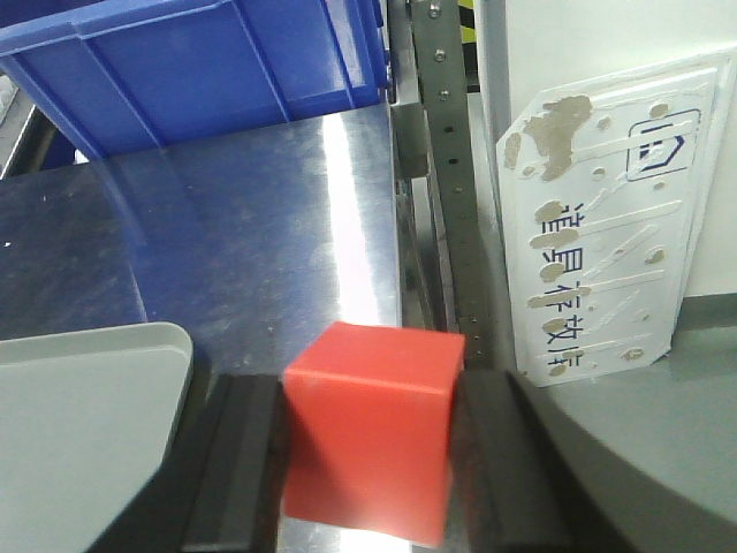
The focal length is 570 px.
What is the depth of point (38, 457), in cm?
34.4
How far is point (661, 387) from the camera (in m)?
1.123
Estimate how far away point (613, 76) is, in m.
0.731
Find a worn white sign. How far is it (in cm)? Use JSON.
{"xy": [607, 160], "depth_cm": 80.5}
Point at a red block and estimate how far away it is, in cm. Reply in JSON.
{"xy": [370, 391], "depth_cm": 10.7}
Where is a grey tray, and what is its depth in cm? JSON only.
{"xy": [93, 398], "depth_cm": 36.4}
